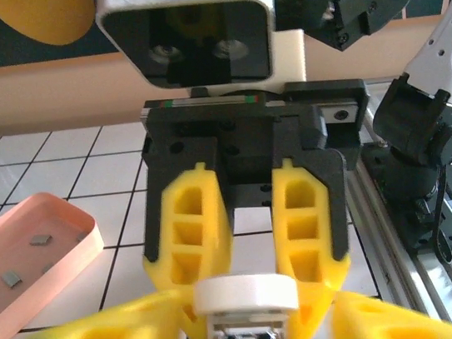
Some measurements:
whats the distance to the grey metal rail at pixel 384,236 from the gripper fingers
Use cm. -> 34.0 centimeters
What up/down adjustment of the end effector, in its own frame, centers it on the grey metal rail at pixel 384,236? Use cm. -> 15.5 centimeters down
